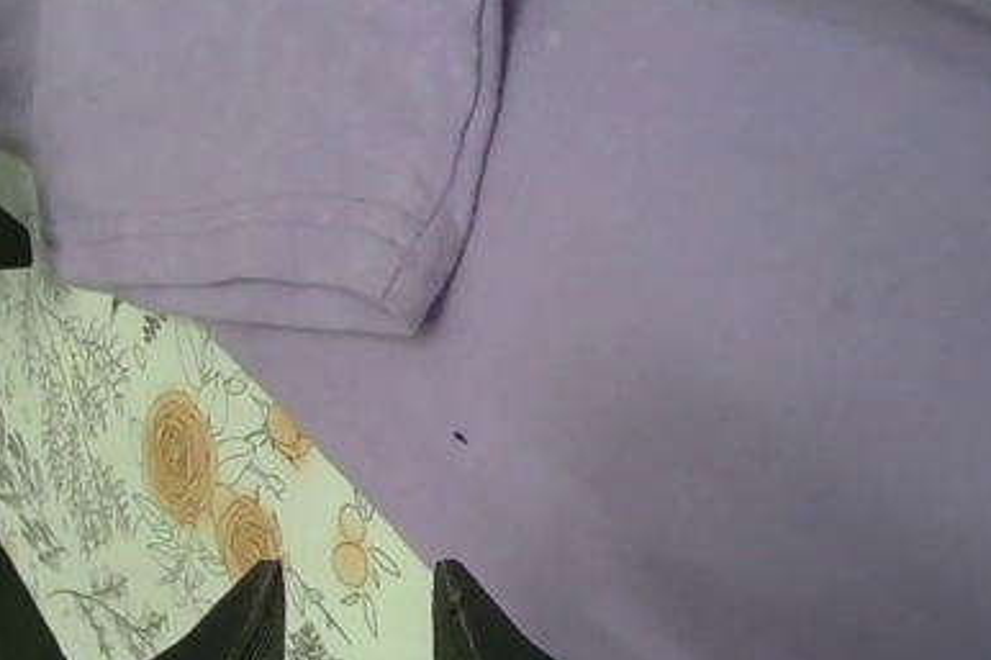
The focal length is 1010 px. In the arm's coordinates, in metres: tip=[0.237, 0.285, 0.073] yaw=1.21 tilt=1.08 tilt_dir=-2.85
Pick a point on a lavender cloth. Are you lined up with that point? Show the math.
Lavender cloth: at (789, 396)
Spot straight below the gripper: (600, 534)
Offset right in the picture ≈ 0.036 m
Offset up in the picture ≈ 0.026 m
Picture right, in the arm's axes = (cos(yaw), sin(yaw)) = (cos(1.21), sin(1.21)) = (0.353, 0.936)
Picture up, in the arm's axes = (-sin(yaw), cos(yaw)) = (-0.936, 0.353)
Move = offset right × picture right + offset up × picture up = 0.036 × (0.353, 0.936) + 0.026 × (-0.936, 0.353) = (-0.012, 0.043) m
Goal = tip + move = (0.237, 0.285) + (-0.012, 0.043) = (0.225, 0.328) m
Length of the move = √((-0.012)² + 0.043²) = 0.045 m
Lined up (within 0.02 m)? 0.045 ≥ 0.02, so no
